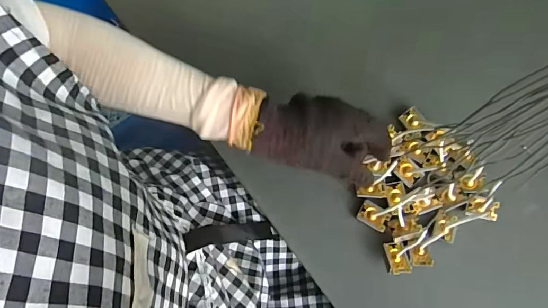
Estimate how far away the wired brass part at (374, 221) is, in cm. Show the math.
Endpoints: (358, 210), (386, 226)
True size ≈ 3.9 cm
Size in the image = √((386 − 358)² + (226 − 210)²) = 32 px
Focal length ≈ 390 px
Distance from the camera = focal length × true size ÷ size in the image = 390 × 3.9 ÷ 32 = 47.5 cm
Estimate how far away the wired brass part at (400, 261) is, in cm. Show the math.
Endpoints: (392, 242), (399, 274)
True size ≈ 3.8 cm
Size in the image = √((399 − 392)² + (274 − 242)²) = 33 px
Distance from the camera = focal length × true size ÷ size in the image = 390 × 3.8 ÷ 33 = 44.9 cm
